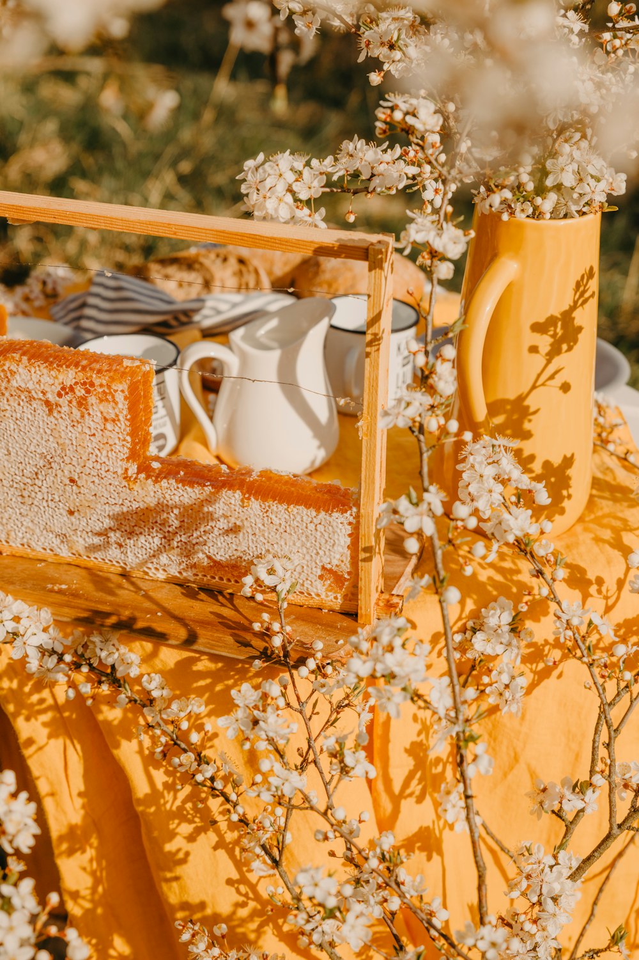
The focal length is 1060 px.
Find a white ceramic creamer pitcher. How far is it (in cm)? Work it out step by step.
Pixel: (271, 392)
Opposite edges: (257, 469), (284, 307)
Size in the image = √((284 - 257)² + (469 - 307)²) = 164 px
Real size ≈ 12.1 cm
Depth = focal length × real size / size in the image = 1060 × 12.1 / 164 = 78.2 cm
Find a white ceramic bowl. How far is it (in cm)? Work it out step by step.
Pixel: (604, 364)
Opposite edges: (421, 337), (629, 371)
Size in the image = √((629 - 421)² + (371 - 337)²) = 211 px
Real size ≈ 19.3 cm
Depth = focal length × real size / size in the image = 1060 × 19.3 / 211 = 97.0 cm
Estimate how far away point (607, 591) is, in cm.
75.8
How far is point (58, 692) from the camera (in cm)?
78.0
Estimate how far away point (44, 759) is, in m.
0.790
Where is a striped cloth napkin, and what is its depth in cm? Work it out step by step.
Pixel: (156, 308)
Opposite edges: (51, 308), (292, 302)
Size in the image = √((292 - 51)² + (308 - 302)²) = 241 px
Real size ≈ 22.8 cm
Depth = focal length × real size / size in the image = 1060 × 22.8 / 241 = 100.3 cm
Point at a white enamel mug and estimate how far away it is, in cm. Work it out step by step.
Pixel: (160, 383)
Opposite edges: (128, 333), (177, 446)
Size in the image = √((177 - 128)² + (446 - 333)²) = 123 px
Real size ≈ 9.6 cm
Depth = focal length × real size / size in the image = 1060 × 9.6 / 123 = 82.7 cm
